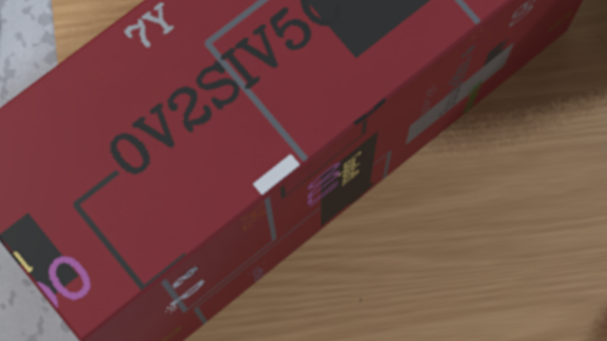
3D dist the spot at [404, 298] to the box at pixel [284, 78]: 10.9 centimeters.
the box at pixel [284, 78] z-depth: 31.9 centimeters.
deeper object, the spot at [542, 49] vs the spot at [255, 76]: The spot at [542, 49].
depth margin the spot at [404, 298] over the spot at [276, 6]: 8.0 centimeters.
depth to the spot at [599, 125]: 41.4 centimeters.
